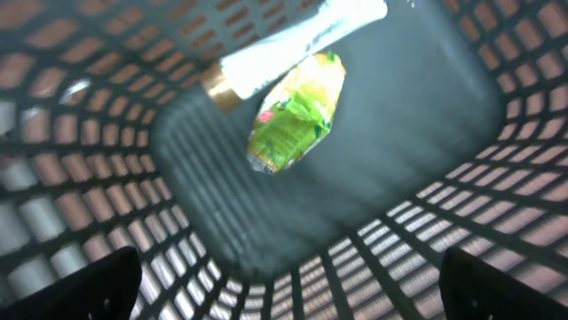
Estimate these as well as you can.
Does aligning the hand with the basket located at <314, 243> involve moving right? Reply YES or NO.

YES

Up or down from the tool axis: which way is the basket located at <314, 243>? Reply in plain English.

The gripper should go down.

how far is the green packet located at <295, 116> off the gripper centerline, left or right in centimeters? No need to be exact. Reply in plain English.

Estimate: 1 cm to the right.

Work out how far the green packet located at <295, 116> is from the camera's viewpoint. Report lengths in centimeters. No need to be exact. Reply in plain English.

Estimated at 27 cm.

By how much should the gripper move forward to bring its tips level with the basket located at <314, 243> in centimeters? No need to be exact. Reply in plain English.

18 cm along the approach axis.

